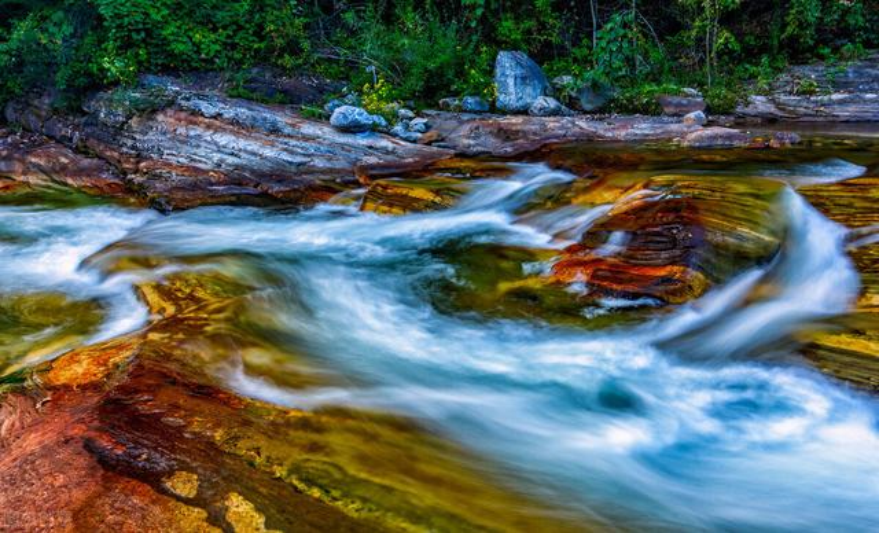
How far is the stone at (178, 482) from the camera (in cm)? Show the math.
Opposite edges: (162, 484), (199, 484)
True span ≈ 11.4 cm
Span in pixels = 199 - 162 = 37 px
Focal length ≈ 640 px
Depth = focal length * true span / span in pixels = 640 * 11.4 / 37 = 197.2 cm
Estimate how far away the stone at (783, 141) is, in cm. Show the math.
Opposite edges: (769, 140), (800, 140)
True span ≈ 37.2 cm
Span in pixels = 800 - 769 = 31 px
Depth = focal length * true span / span in pixels = 640 * 37.2 / 31 = 768.0 cm
